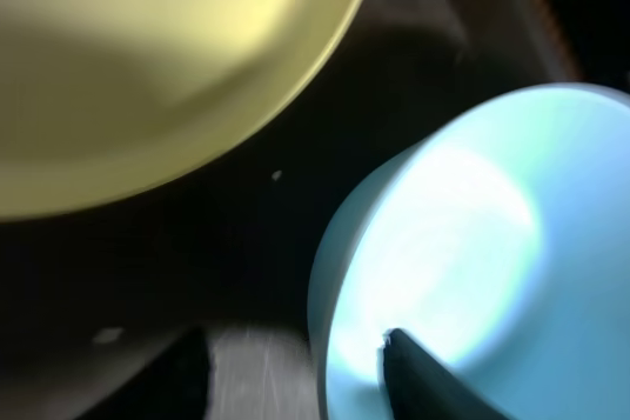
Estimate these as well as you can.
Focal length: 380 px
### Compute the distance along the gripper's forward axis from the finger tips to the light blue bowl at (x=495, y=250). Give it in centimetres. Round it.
4cm.

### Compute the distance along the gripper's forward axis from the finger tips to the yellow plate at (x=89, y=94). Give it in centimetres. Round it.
3cm.

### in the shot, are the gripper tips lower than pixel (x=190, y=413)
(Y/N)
N.

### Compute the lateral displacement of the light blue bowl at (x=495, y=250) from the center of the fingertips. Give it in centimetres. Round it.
Right by 7cm.

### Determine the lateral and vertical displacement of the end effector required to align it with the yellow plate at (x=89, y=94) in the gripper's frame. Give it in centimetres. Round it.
Left by 5cm and up by 6cm.

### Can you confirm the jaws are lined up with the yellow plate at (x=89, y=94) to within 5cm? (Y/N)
N.

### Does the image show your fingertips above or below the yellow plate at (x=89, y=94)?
Below.

